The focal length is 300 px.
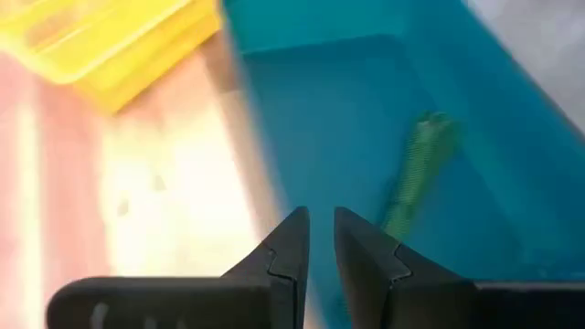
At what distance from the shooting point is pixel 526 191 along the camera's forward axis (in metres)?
0.212

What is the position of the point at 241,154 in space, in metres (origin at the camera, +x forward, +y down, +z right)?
(0.226, -0.008, -0.039)

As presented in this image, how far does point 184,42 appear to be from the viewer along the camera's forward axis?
241 mm

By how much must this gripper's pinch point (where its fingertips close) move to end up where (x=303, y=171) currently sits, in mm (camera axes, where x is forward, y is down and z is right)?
(116, -15, -3)

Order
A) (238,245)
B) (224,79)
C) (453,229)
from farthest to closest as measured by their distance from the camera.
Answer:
(224,79) > (453,229) > (238,245)

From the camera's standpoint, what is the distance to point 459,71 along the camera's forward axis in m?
0.245

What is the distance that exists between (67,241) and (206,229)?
8.5 centimetres

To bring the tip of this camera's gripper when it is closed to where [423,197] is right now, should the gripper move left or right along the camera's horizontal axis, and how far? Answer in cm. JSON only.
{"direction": "right", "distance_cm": 8.7}

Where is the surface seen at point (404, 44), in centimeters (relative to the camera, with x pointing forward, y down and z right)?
(29.5, -12.1, 11.0)

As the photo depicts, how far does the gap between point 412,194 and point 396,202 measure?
1.4cm

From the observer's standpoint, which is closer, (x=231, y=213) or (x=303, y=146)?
(x=231, y=213)

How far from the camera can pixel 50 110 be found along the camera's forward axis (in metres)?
0.223

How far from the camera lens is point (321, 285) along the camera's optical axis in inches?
7.52

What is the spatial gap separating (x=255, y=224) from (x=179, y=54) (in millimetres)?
154

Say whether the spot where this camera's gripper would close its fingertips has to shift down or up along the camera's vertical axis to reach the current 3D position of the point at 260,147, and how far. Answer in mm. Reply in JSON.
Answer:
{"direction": "up", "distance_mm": 33}

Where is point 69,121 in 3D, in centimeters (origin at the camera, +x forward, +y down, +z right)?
(22.0, -3.4, -16.7)

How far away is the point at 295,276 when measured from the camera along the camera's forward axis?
0.060 m

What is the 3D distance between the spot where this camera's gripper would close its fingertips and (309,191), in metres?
0.109

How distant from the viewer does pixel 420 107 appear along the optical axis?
26.4cm

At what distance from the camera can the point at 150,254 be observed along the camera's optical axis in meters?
0.189

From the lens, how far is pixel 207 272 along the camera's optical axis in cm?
18.8

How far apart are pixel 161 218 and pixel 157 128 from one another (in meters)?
0.071

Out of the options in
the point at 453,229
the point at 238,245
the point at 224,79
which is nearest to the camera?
the point at 238,245

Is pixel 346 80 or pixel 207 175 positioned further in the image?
pixel 346 80

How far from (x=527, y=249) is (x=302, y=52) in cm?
24.2

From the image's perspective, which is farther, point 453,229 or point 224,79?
point 224,79

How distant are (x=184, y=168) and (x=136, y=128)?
0.051m
